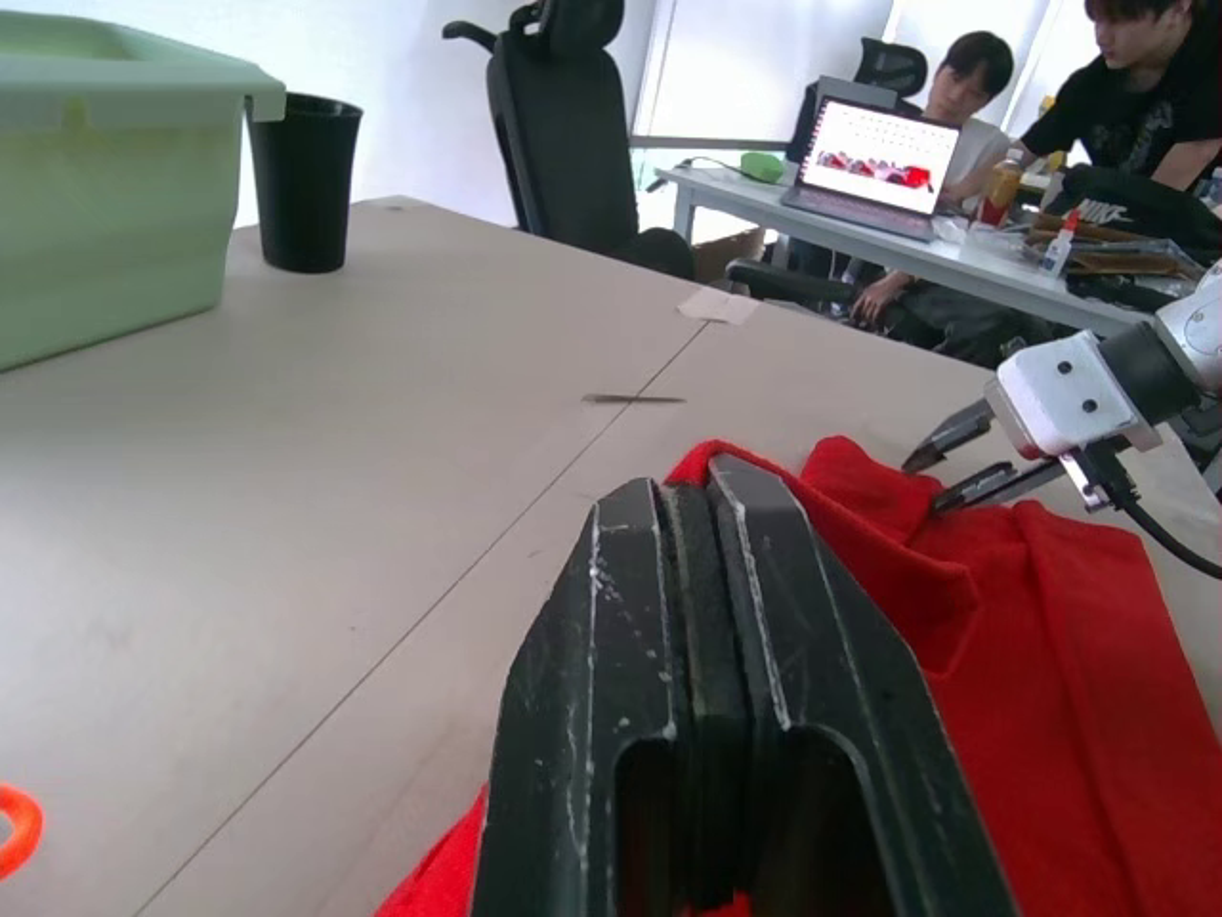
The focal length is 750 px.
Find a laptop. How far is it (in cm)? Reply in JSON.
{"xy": [875, 163], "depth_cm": 179.4}
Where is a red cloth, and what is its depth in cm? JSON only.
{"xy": [1028, 612], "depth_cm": 33.4}
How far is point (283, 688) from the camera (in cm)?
24.1
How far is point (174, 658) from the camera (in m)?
0.247
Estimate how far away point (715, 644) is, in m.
0.064
